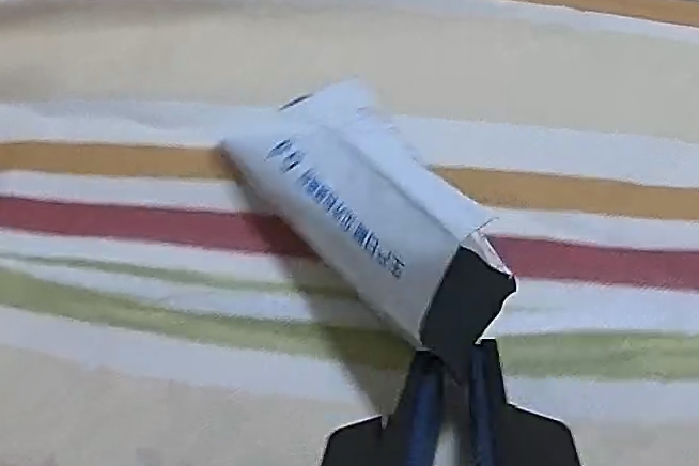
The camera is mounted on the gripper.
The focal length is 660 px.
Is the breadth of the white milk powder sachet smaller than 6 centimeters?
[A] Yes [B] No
A
